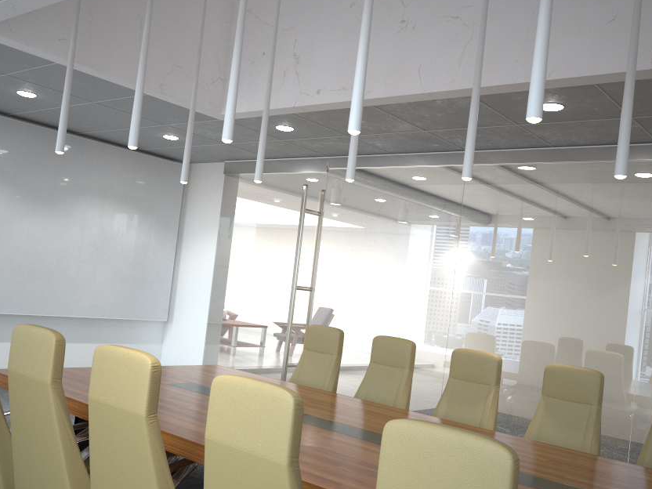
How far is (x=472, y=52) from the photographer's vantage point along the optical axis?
5.66m

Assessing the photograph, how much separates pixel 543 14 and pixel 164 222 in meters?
8.24

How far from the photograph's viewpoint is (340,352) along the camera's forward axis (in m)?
6.65

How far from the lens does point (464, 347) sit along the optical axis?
7747mm

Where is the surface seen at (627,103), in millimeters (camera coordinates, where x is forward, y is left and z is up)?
(4223, -1785, 837)

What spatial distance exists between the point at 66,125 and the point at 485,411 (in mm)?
4119

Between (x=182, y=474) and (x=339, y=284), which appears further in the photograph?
(x=339, y=284)

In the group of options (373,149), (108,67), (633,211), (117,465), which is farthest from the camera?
(373,149)

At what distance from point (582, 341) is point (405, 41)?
11.2ft

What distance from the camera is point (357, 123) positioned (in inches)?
149

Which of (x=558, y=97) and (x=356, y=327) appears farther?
(x=356, y=327)

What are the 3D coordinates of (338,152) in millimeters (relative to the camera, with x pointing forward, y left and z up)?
(8875, -162, 1167)

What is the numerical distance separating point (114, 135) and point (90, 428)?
688 cm

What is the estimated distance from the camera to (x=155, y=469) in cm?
293

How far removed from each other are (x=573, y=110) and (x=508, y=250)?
1.98m

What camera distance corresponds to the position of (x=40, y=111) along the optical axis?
8347 millimetres

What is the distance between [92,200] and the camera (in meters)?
9.63

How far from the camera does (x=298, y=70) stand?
6.82 m

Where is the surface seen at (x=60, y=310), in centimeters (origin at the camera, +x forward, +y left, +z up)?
(931, 361, -90)

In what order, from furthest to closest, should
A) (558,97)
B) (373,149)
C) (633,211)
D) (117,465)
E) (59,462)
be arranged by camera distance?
(373,149) > (633,211) > (558,97) > (59,462) > (117,465)

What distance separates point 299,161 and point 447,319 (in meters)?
3.10

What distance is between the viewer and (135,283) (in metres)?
10.3

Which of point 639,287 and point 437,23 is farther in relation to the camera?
point 639,287
